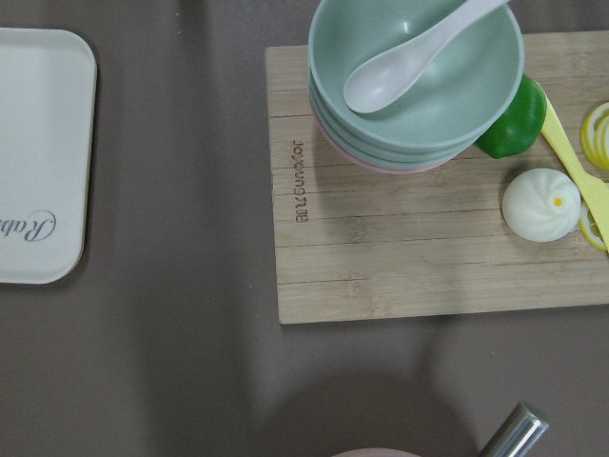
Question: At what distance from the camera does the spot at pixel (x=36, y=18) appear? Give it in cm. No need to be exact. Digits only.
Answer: 40

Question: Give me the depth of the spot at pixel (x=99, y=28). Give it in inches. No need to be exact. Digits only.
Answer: 16

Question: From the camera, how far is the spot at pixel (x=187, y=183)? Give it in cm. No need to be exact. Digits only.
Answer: 38

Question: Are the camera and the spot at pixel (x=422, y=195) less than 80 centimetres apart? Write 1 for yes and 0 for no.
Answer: 1

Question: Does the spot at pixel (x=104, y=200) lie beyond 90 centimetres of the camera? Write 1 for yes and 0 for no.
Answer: 0

